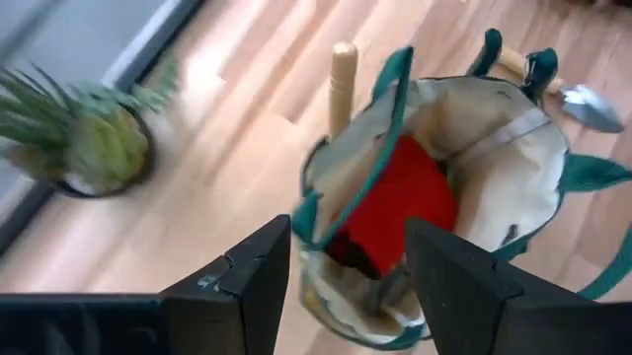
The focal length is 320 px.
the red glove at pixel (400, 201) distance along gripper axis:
5.8 inches
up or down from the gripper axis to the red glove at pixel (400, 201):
down
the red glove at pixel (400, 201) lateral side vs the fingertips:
right
